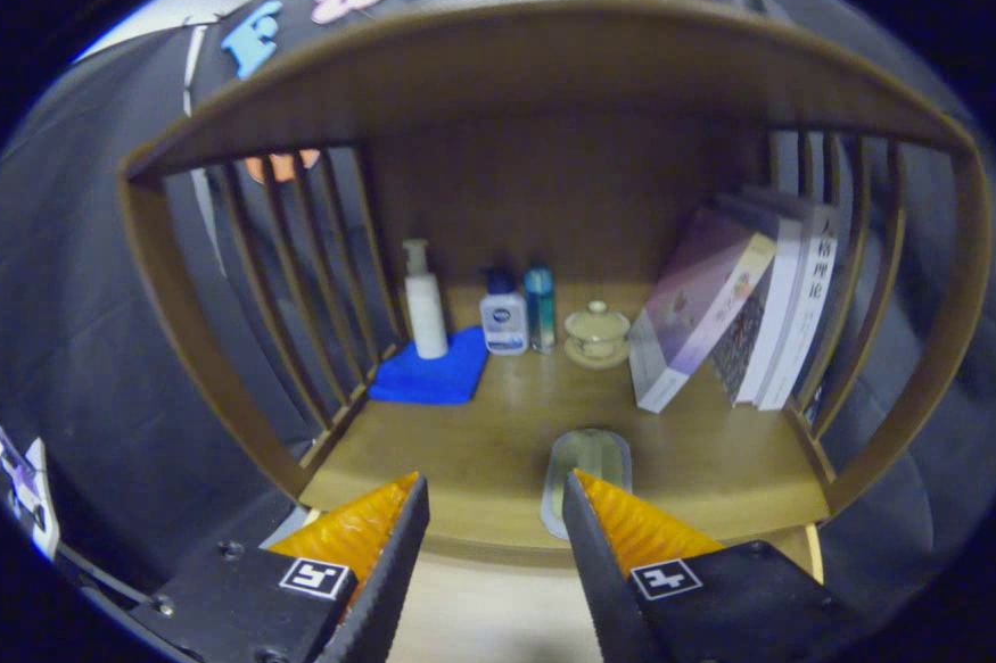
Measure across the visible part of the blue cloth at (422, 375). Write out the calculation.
Real size ≈ 16.0 cm
Endpoints: (370, 389), (485, 360)
Size in pixels = √((485 − 370)² + (389 − 360)²) = 119 px
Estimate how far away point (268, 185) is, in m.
0.26
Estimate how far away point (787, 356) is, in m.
0.30
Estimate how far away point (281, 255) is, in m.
0.30
